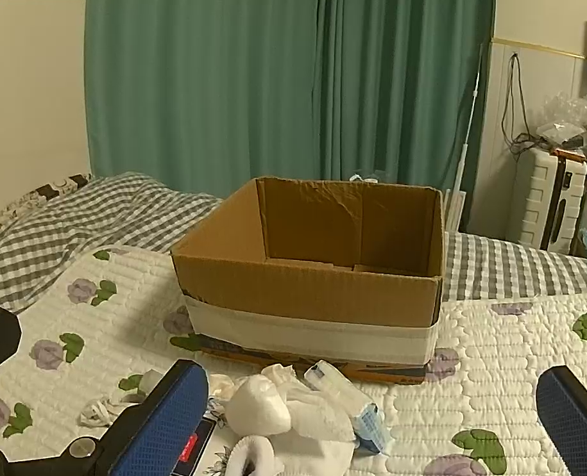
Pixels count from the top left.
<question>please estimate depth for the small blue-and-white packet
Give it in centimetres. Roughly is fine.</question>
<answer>23 cm</answer>
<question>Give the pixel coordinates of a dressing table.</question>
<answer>I'd need a view that shows the dressing table, and this one doesn't.</answer>
